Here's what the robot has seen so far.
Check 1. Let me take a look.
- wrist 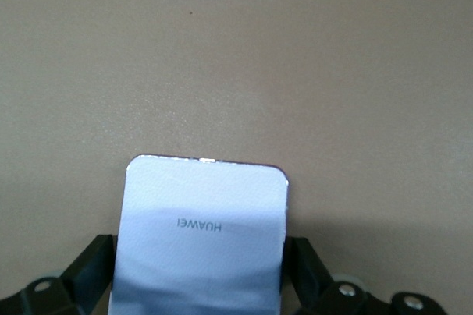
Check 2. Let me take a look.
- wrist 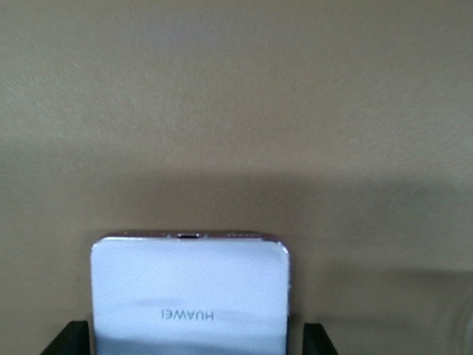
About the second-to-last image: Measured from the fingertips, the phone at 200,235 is 0.03 m away.
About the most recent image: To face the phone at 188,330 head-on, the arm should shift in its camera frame up.
